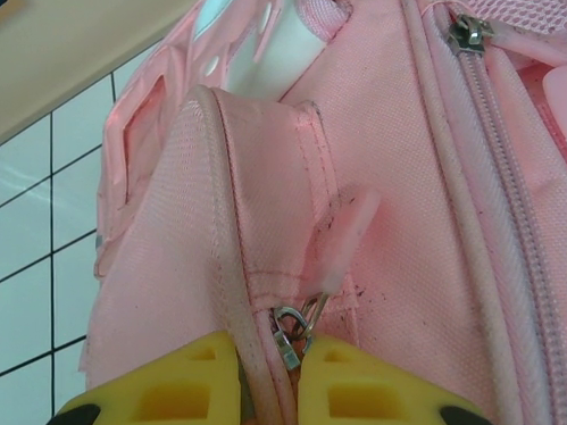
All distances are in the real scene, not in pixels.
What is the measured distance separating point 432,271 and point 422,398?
0.118 ft

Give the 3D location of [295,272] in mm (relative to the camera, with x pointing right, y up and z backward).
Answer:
(3, -13, -99)

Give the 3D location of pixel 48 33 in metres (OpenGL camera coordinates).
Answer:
(-0.270, 0.205, -0.493)

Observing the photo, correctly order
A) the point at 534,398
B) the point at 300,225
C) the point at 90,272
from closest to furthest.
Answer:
the point at 534,398 < the point at 300,225 < the point at 90,272

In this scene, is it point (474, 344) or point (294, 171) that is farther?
point (294, 171)

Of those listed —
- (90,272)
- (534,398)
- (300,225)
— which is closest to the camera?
(534,398)

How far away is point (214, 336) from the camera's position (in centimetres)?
8.9

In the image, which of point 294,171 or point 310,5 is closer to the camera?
point 294,171

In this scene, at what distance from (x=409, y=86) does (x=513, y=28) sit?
0.041m

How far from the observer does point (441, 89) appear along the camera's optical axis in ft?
0.363

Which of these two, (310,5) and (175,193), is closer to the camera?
(175,193)

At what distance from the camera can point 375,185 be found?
0.366 ft

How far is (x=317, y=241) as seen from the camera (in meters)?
0.106

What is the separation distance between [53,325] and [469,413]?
43.2cm

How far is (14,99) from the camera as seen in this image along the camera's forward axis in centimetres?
55.3

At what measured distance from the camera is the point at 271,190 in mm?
104

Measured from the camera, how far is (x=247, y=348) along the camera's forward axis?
8.1 centimetres

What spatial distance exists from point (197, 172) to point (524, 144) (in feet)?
0.267

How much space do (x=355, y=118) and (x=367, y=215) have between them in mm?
29

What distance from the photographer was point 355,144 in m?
0.118

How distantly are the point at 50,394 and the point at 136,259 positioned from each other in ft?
1.117

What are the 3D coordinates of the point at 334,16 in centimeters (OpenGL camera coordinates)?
(1.7, 6.4, -14.4)

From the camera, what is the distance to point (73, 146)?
1.634ft
